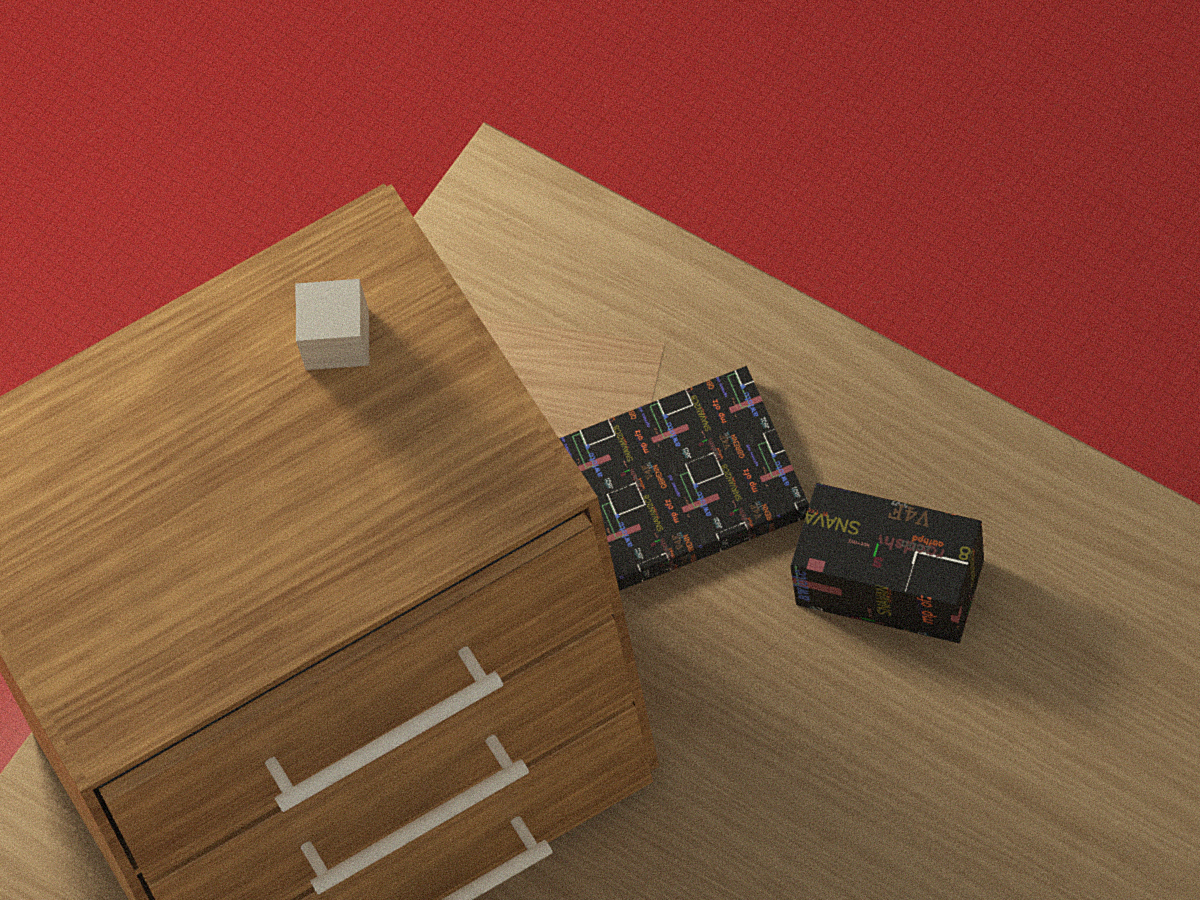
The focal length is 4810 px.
Input: I want to know how far the surface at x=583, y=675 is from the camera.
Output: approximately 3.28 metres
Input: In this picture, how far from the camera is the block near x=332, y=324?
Output: approximately 3.13 metres
Input: How much distance separates the camera from the book near x=688, y=476?
Output: approximately 3.59 metres
Input: Tell me the distance from the viewpoint to the box near x=887, y=562.
Output: approximately 3.49 metres
Input: Estimate how far from the lens the surface at x=806, y=280 is.
Output: approximately 4.38 metres
Input: The surface at x=727, y=471 vs the surface at x=92, y=641: is the first one farther from the camera?
Output: yes
Input: From the viewpoint of this shot, is the surface at x=435, y=364 under 6.1 metres away?
Output: yes
